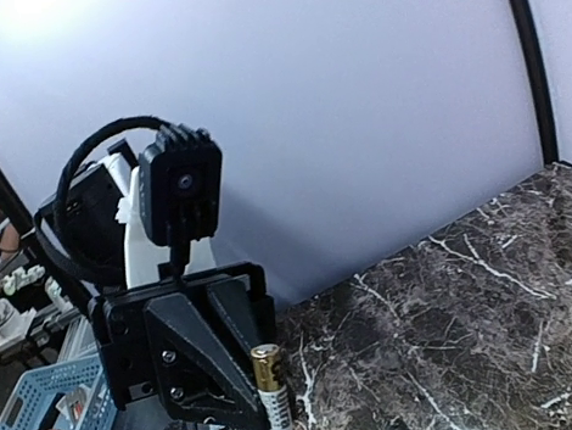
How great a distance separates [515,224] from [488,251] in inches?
3.32

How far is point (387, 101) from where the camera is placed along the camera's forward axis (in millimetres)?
714

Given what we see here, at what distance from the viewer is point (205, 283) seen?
20.9cm

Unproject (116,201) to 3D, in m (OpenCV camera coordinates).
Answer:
(-0.110, -0.009, 0.256)

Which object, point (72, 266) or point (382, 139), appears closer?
point (72, 266)

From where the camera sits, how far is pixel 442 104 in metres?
0.74

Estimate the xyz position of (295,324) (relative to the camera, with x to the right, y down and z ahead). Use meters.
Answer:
(0.016, 0.195, 0.728)

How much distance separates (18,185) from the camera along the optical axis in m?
0.62

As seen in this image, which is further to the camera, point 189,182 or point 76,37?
point 76,37

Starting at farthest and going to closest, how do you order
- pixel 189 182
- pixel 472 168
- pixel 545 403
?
pixel 472 168 > pixel 545 403 > pixel 189 182

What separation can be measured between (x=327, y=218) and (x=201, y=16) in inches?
16.57

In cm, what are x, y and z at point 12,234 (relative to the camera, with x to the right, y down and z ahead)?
(-59.4, 3.8, 77.4)

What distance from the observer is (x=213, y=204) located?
198mm

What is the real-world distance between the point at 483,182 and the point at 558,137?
211 mm

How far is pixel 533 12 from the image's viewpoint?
2.186ft

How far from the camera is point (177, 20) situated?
0.59 m

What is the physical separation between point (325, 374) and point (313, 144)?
1.253ft

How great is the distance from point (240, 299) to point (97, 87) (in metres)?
0.55

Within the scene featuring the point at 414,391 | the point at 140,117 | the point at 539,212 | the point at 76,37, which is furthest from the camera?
the point at 539,212

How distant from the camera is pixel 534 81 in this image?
2.439 feet

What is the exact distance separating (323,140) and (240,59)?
0.656 feet

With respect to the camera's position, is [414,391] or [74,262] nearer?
[74,262]

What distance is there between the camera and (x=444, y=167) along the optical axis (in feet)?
2.58
